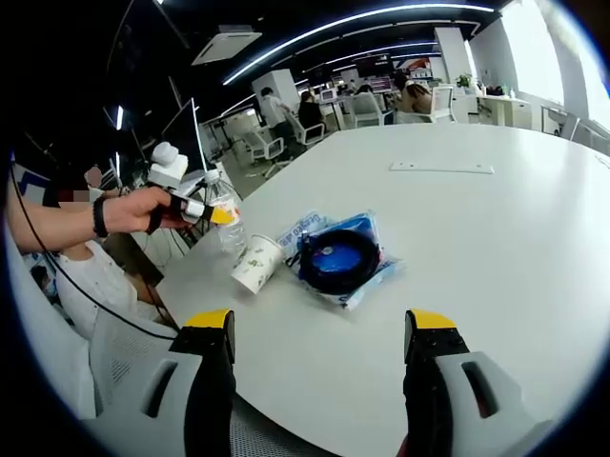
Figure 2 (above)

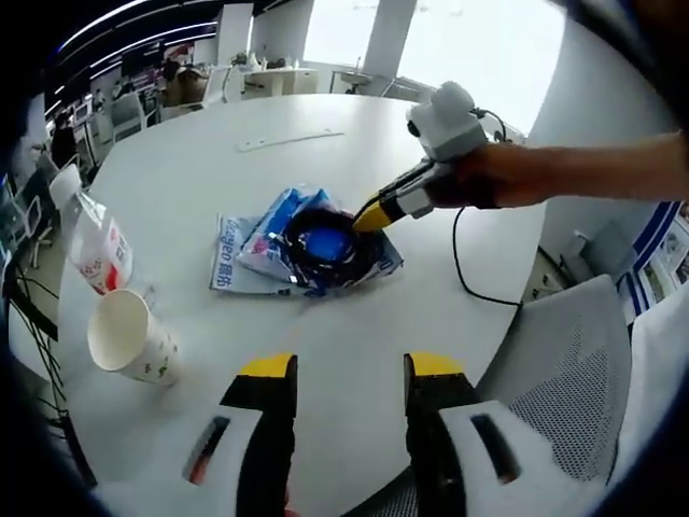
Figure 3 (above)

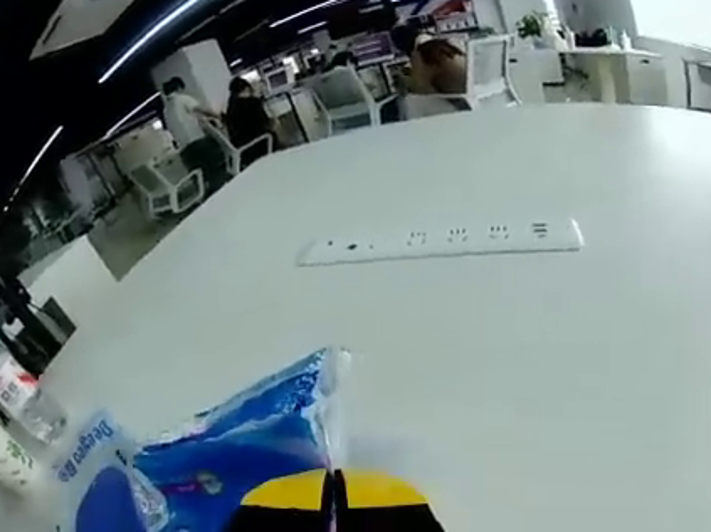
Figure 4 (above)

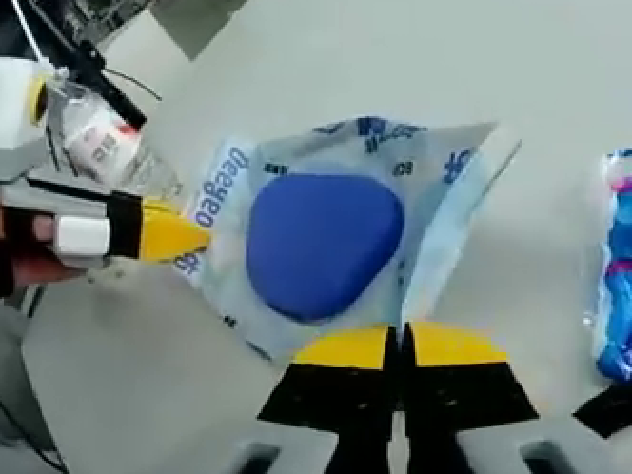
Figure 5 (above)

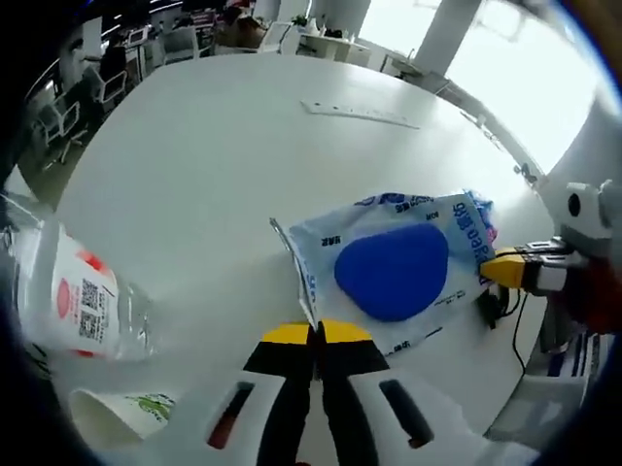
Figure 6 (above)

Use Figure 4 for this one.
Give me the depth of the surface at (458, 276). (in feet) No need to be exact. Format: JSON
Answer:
{"result_ft": 1}
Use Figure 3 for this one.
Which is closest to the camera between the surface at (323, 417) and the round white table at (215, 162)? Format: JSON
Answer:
{"result": "surface at (323, 417)"}
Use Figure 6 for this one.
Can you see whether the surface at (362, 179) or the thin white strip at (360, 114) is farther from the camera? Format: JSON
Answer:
{"result": "thin white strip at (360, 114)"}
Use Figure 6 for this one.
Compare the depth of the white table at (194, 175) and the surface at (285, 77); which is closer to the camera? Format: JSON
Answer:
{"result": "white table at (194, 175)"}
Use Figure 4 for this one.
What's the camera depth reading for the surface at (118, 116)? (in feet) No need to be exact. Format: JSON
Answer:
{"result_ft": 13}
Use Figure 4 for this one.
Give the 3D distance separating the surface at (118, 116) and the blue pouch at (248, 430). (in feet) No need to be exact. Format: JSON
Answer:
{"result_ft": 19}
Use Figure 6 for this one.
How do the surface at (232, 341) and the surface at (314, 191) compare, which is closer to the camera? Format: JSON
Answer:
{"result": "surface at (232, 341)"}
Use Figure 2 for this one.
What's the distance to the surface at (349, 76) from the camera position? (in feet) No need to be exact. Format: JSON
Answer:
{"result_ft": 13}
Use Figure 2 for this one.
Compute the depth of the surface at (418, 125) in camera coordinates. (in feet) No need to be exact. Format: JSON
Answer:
{"result_ft": 3}
